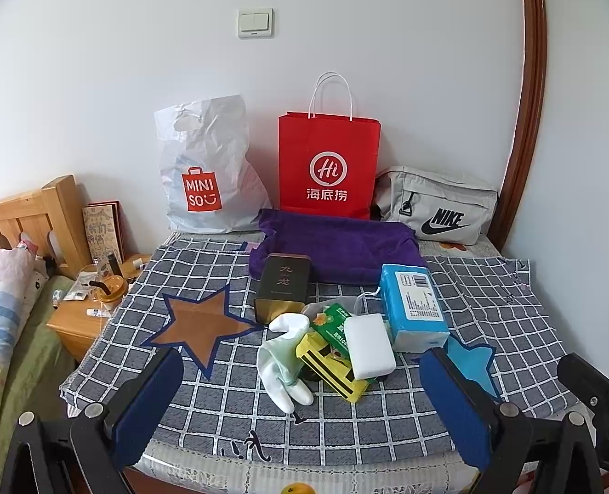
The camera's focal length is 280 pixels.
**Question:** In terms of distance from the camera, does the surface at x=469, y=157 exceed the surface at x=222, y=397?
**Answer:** Yes.

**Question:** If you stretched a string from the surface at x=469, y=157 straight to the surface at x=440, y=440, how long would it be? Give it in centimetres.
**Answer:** 77 centimeters.

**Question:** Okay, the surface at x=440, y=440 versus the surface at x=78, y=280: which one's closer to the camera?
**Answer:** The surface at x=440, y=440.

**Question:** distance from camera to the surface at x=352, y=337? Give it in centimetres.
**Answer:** 35 centimeters.

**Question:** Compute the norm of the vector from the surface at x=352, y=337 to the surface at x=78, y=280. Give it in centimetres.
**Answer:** 90 centimeters.

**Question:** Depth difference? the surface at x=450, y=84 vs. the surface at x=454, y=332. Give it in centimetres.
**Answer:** 17 centimeters.

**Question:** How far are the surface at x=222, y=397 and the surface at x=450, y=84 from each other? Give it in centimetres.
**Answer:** 89 centimeters.

